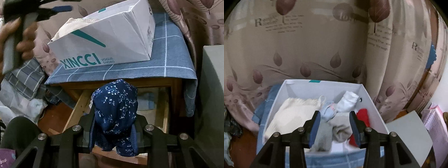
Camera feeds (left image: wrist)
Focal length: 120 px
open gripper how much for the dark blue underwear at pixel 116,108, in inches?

Something like 1.3 inches.

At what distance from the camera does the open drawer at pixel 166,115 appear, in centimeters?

Roughly 28.4 centimeters from the viewpoint.

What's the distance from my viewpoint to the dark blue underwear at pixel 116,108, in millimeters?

Roughly 85 millimeters.

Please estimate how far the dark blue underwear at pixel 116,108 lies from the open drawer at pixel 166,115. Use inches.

Best guess: 10.3 inches.

